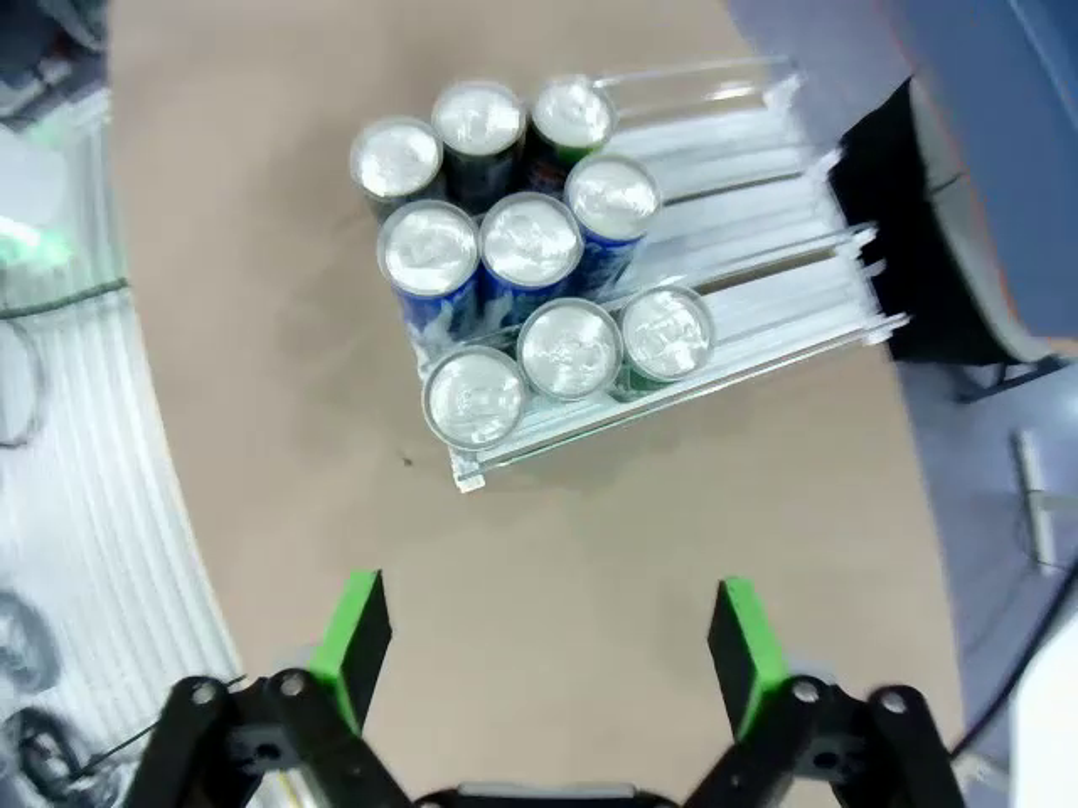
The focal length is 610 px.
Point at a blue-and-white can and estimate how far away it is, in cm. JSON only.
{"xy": [529, 234], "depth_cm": 30.4}
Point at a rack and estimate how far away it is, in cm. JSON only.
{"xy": [750, 231], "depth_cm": 45.8}
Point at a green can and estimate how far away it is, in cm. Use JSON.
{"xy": [575, 116], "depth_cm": 32.7}
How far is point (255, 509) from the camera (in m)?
0.42
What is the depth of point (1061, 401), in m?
1.50
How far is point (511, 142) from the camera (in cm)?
32.1
